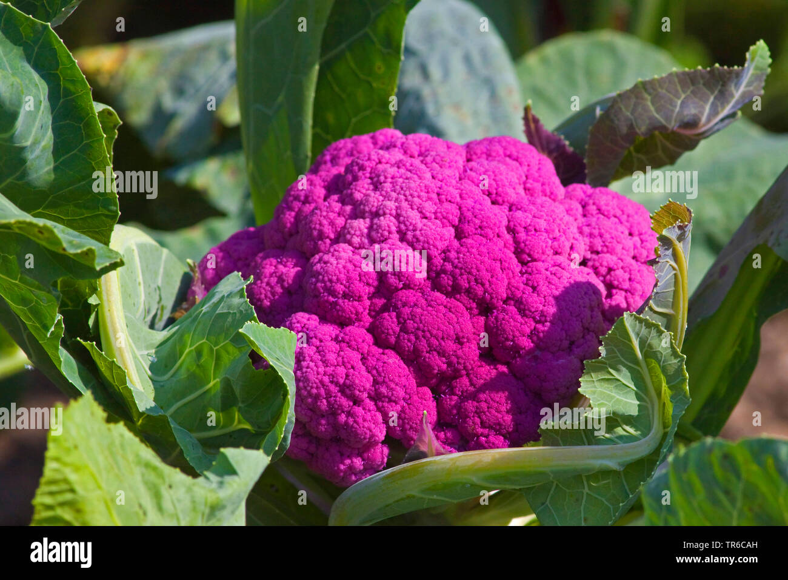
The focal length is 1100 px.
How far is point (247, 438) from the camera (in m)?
0.404
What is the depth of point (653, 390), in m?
0.394
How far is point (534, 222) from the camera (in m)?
0.428
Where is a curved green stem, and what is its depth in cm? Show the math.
Pixel: (487, 471)
Edge pixels: (331, 511), (662, 431)
Span in pixels = √((662 - 331)² + (511 - 431)²) = 341 px
Actual span ≈ 12.2 cm
Distance from the camera = focal length × actual span / span in pixels = 1100 × 12.2 / 341 = 39.4 cm
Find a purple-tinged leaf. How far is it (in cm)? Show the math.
Pixel: (670, 116)
Edge pixels: (585, 163), (770, 60)
Span in pixels = √((770 - 585)² + (163 - 60)²) = 212 px
Actual span ≈ 9.0 cm
Distance from the camera = focal length × actual span / span in pixels = 1100 × 9.0 / 212 = 46.7 cm
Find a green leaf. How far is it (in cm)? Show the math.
Pixel: (570, 454)
Edge pixels: (336, 524), (686, 391)
Span in pixels = √((686 - 336)² + (524 - 391)²) = 374 px
Actual span ≈ 13.5 cm
Distance from the camera = focal length × actual span / span in pixels = 1100 × 13.5 / 374 = 39.7 cm
